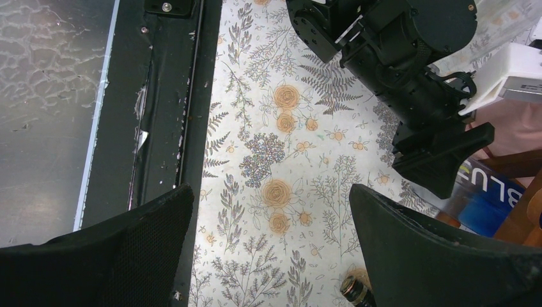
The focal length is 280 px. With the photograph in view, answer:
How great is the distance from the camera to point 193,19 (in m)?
0.433

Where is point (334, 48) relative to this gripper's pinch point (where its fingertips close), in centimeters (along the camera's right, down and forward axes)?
(6.0, -12.4, 12.0)

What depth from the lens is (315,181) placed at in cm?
40.6

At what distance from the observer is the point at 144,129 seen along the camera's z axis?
0.398m

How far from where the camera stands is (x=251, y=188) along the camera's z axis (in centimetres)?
39.8

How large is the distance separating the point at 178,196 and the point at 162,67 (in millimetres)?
352

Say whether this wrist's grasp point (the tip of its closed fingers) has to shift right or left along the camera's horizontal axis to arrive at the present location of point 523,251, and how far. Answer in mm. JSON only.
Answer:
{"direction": "right", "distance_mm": 56}

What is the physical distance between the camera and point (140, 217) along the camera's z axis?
3.78 inches

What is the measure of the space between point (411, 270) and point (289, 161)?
12.76 inches

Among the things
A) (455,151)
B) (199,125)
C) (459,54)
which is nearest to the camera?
(455,151)

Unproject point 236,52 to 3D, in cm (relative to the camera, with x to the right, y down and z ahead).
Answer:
(-5.8, -16.3, 43.0)

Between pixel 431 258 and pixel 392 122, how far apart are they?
390 mm

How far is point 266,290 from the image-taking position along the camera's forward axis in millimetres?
378

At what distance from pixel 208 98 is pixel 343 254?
0.302m

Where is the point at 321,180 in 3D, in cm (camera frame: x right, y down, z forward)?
(7.1, 3.5, 40.7)

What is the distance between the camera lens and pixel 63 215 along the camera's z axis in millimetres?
372

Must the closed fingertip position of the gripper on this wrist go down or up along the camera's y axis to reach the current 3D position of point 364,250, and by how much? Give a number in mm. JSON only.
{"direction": "down", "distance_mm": 26}

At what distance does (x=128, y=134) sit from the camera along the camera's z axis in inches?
15.52

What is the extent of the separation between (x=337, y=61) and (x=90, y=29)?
0.383 meters

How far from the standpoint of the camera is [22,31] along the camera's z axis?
408 millimetres

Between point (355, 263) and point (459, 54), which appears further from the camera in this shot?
point (459, 54)

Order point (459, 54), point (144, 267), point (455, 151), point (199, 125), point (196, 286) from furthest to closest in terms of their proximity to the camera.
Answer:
point (459, 54), point (199, 125), point (196, 286), point (455, 151), point (144, 267)

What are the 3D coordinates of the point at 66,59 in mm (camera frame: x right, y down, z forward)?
(-307, -144, 405)

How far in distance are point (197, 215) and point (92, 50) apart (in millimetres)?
293

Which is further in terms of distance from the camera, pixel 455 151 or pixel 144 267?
pixel 455 151

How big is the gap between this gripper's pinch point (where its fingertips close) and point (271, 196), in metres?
0.252
